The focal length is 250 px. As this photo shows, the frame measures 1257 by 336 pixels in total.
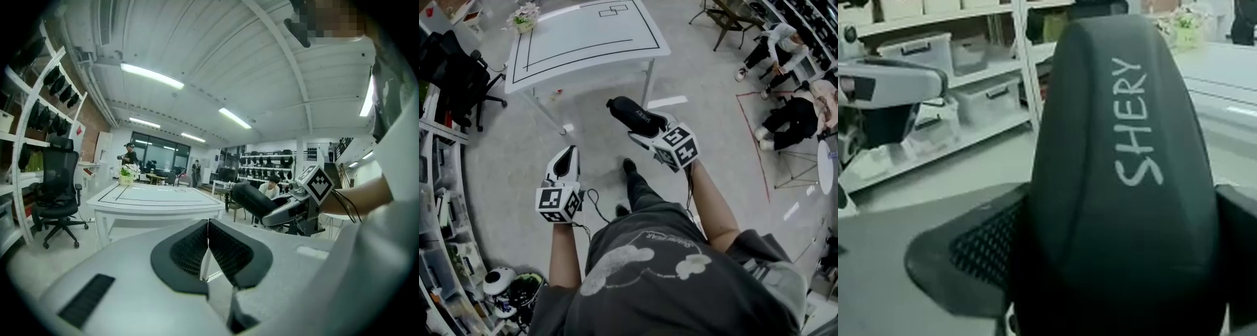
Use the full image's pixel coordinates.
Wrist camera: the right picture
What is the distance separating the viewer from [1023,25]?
161.3 centimetres

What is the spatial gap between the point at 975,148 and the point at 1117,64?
1.999 m

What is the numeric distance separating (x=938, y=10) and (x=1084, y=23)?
173.4 centimetres

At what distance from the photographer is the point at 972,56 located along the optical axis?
1.594 metres

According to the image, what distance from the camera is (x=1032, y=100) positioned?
6.318ft

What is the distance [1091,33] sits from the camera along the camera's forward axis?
97mm

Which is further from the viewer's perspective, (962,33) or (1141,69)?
(962,33)

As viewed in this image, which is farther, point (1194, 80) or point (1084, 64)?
point (1194, 80)

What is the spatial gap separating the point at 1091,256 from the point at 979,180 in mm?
1665

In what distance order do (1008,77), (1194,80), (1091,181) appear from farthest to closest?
(1008,77) > (1194,80) > (1091,181)

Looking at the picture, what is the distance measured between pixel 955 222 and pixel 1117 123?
0.064 metres

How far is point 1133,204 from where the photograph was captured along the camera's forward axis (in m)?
0.079

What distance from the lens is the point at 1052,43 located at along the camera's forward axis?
1.983m

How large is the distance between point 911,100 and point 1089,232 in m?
0.201

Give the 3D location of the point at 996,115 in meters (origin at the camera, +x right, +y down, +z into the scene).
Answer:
(-0.386, -0.376, 1.902)

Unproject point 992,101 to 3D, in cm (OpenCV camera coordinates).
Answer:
(-41.1, -44.9, 180.6)

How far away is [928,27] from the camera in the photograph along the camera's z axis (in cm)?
180.5

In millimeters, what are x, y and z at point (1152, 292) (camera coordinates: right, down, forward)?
(33, 46, 85)

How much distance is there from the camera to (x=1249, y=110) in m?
0.334

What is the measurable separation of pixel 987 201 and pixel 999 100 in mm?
1830

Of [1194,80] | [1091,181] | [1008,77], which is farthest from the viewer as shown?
[1008,77]

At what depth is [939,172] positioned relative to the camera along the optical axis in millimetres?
1831
